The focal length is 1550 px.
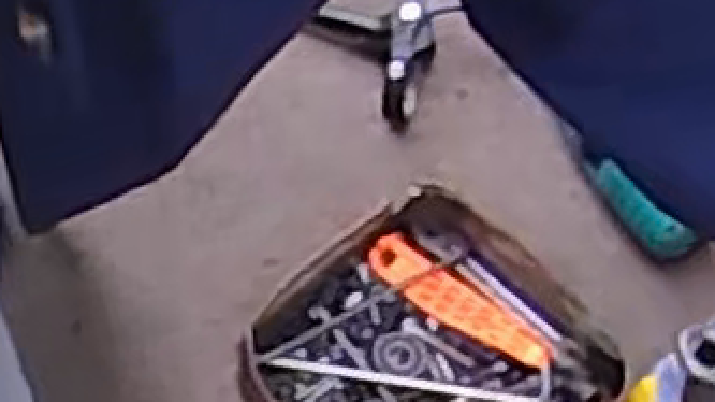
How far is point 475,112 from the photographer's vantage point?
37.08 inches

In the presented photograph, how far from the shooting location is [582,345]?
838 mm

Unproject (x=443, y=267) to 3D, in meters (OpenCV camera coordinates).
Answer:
(0.048, 0.037, 0.865)

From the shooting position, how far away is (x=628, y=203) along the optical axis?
90.3cm

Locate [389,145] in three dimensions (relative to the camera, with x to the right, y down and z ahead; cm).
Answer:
(1.8, -3.2, 90.4)

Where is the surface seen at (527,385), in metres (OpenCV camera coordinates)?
(0.091, 0.099, 0.836)

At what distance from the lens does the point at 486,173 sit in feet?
3.045

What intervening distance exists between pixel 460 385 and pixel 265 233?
0.140 meters

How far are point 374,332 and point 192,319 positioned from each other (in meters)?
0.104

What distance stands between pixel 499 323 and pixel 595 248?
0.095 meters

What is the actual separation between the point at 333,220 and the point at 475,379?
0.386 feet

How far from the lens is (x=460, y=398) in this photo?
32.79 inches

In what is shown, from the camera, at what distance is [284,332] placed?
83.7 centimetres

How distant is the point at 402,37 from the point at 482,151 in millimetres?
83

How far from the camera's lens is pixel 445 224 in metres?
0.874

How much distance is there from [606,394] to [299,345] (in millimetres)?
165

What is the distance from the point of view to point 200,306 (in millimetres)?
864

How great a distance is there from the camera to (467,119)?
0.942 m
